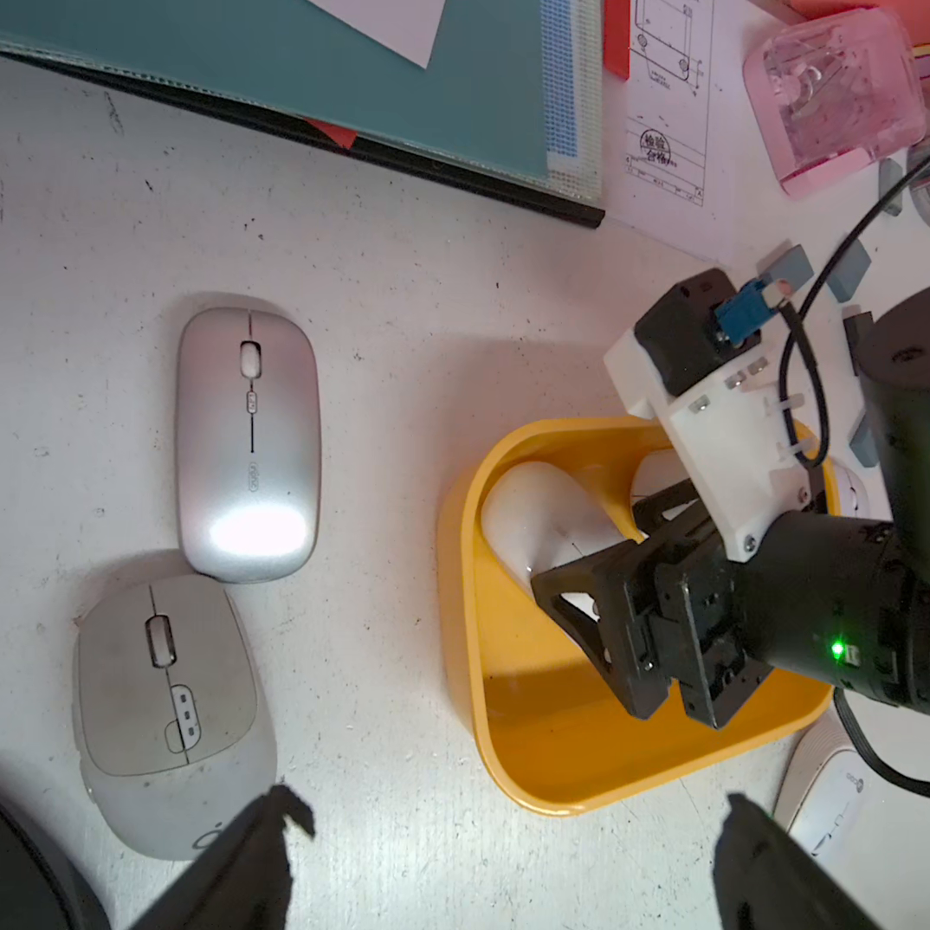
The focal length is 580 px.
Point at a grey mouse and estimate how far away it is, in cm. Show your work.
Position in the image: (248, 385)
Endpoints: (248, 310), (248, 582)
Size in pixels = 582 - 310 = 272 px
True size: about 10.9 cm
Depth = focal length * true size / size in pixels = 580 * 10.9 / 272 = 23.2 cm
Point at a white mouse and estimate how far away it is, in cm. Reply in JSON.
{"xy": [172, 710], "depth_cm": 21.4}
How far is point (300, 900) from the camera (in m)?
0.264
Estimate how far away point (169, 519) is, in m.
0.248
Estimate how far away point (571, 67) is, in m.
0.318
